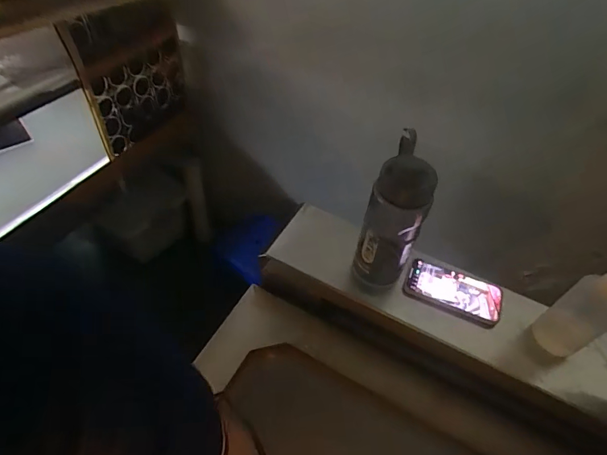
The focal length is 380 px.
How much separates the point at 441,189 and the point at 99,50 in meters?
1.24

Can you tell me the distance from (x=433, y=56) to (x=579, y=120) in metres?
0.55

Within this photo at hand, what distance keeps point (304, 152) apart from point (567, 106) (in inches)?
36.90

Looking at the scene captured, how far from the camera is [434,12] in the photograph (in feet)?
3.37

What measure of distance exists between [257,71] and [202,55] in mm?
206

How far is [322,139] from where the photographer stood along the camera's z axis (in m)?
1.56

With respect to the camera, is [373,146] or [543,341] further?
[373,146]

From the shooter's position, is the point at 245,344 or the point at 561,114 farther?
the point at 561,114

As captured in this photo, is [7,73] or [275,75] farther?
[275,75]

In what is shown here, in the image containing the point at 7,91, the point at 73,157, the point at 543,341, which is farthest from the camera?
the point at 73,157

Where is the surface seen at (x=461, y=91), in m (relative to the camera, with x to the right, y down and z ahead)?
(0.522, -0.451, 1.273)

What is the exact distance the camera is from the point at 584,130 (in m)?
1.27

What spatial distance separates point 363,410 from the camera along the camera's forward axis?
0.65 meters

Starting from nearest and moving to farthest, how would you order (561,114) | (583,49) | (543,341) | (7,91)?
(543,341)
(7,91)
(583,49)
(561,114)

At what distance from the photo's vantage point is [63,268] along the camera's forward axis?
1304 mm

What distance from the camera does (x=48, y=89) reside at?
1.05 metres

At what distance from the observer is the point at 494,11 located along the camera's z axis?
3.486ft

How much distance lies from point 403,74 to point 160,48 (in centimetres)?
80.3

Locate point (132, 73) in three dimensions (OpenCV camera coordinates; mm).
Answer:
(-570, -516, 1285)

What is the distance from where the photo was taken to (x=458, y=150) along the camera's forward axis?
1.42 metres

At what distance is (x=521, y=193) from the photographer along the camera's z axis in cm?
140.2

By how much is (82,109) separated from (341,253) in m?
0.92

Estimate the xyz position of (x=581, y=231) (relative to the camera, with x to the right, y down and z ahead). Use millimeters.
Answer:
(962, 13, 1328)
